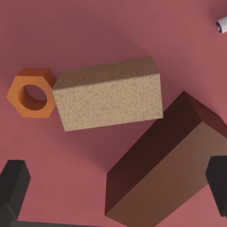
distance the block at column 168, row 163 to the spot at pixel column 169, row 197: 4 cm
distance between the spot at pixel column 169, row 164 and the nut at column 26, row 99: 13 cm
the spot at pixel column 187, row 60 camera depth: 21 cm
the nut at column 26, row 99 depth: 21 cm
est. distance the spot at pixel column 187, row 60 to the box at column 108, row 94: 8 cm
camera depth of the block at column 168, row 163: 19 cm
